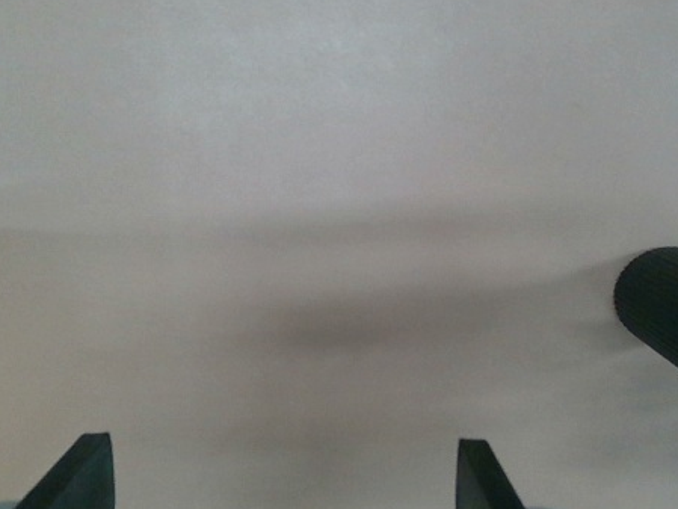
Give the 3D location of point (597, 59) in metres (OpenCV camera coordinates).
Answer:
(0.229, -0.173, 0.515)

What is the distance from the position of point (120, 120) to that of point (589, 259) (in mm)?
456

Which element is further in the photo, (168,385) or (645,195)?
(168,385)

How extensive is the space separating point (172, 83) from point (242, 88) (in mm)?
63

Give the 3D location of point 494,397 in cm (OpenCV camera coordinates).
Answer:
(15.5, 14.3, 58.8)

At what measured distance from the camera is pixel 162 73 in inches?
20.28

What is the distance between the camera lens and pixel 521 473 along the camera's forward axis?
60.8cm

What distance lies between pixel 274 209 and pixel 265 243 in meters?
0.034

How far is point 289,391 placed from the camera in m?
0.585

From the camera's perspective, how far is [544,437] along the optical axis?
0.599 metres

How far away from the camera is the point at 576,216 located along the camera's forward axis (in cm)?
54.7

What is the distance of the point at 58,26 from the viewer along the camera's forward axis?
505 mm

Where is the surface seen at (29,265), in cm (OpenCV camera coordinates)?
(-29.8, 1.0, 55.5)

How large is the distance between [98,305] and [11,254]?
0.315ft

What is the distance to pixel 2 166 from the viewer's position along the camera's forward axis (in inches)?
20.99

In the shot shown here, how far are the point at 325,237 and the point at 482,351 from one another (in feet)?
0.625

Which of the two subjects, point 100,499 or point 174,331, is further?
point 174,331

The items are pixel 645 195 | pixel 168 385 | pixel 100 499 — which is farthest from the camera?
pixel 168 385

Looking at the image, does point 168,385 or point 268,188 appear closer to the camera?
point 268,188

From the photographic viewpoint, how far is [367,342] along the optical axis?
57.4 cm

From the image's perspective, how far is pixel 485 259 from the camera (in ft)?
1.823

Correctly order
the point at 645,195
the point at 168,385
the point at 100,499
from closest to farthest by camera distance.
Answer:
the point at 100,499 → the point at 645,195 → the point at 168,385

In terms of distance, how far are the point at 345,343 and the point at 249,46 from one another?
29.1cm
